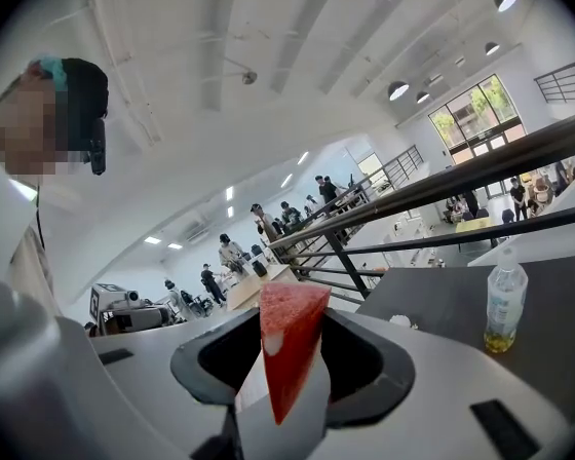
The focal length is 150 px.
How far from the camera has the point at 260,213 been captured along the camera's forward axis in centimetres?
292.2

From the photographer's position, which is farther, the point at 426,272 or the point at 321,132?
the point at 321,132

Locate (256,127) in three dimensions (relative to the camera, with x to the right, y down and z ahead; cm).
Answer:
(-59.7, -193.9, 263.5)

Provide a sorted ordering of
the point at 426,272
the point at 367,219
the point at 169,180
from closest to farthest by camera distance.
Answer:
1. the point at 426,272
2. the point at 367,219
3. the point at 169,180

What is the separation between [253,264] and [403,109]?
7497 millimetres

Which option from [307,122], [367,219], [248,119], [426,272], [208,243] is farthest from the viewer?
[208,243]

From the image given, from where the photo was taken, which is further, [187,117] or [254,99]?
[254,99]

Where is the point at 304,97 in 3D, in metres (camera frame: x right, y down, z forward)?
(0.404, -3.320, 3.200)

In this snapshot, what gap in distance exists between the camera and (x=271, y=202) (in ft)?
22.346

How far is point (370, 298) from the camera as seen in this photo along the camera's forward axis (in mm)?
504

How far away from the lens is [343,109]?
3.646 m

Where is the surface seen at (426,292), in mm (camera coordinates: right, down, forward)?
(424, 186, 355)

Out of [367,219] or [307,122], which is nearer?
[367,219]

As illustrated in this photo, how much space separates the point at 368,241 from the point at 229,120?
366.3cm

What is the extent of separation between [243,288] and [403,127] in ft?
25.651

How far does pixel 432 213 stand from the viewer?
515.0cm

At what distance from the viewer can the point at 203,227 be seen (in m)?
6.306

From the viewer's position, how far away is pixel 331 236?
1025mm

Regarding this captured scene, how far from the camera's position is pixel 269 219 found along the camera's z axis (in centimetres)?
290.7

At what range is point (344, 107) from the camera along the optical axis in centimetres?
367.8

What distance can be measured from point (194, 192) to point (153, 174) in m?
0.745

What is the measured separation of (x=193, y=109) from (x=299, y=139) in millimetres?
2065

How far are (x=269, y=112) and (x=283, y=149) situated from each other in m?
0.945
